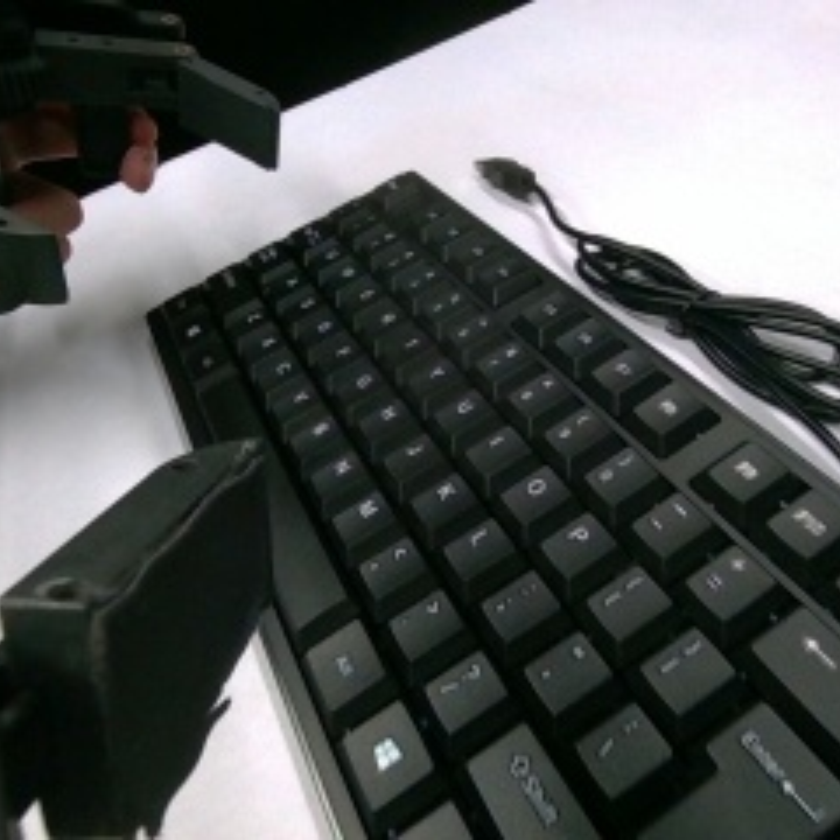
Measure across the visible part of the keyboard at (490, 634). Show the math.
Physical size: about 12.7 cm
Edges: (303, 739), (802, 462)
Size in the image = sqrt((802 - 303)^2 + (739 - 462)^2) = 571 px
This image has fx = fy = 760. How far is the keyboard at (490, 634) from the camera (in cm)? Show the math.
Distance = focal length * physical size / size in the image = 760 * 12.7 / 571 = 16.9 cm
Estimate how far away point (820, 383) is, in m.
0.214
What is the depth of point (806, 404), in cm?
20.6
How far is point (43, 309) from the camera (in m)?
0.366
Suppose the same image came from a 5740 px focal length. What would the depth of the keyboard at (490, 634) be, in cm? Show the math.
Distance = focal length * physical size / size in the image = 5740 * 12.7 / 571 = 127.7 cm
